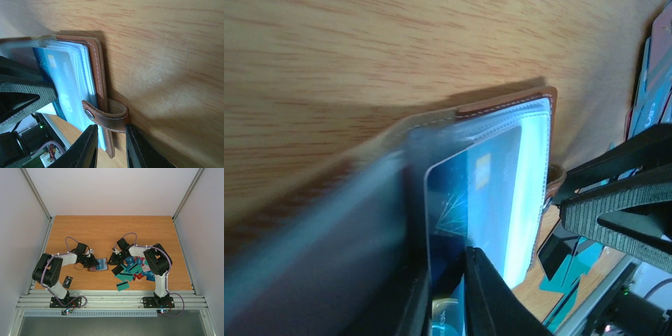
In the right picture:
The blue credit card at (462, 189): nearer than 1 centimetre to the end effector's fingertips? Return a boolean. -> false
